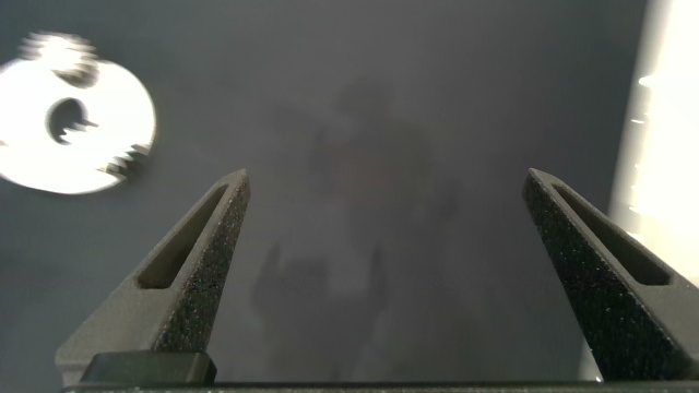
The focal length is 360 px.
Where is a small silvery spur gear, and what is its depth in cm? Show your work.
Location: (61, 50)
Endpoints: (30, 37), (96, 71)
Size in pixels = √((96 - 30)² + (71 - 37)²) = 74 px
Actual size ≈ 7.2 cm
Depth = focal length × actual size / size in pixels = 360 × 7.2 / 74 = 35.0 cm
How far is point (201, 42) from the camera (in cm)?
37.3
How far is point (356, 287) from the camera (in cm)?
36.6
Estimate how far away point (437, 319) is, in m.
0.38
